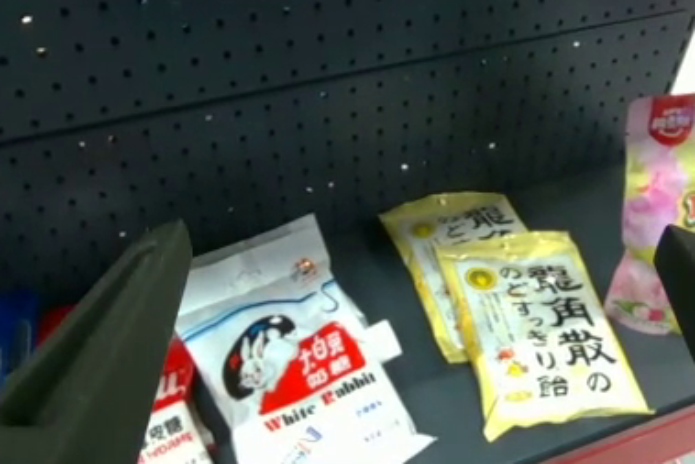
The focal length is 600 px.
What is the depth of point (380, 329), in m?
0.48
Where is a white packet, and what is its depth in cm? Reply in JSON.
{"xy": [270, 331], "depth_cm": 46.1}
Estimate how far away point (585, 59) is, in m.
0.57
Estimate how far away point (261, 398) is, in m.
0.43
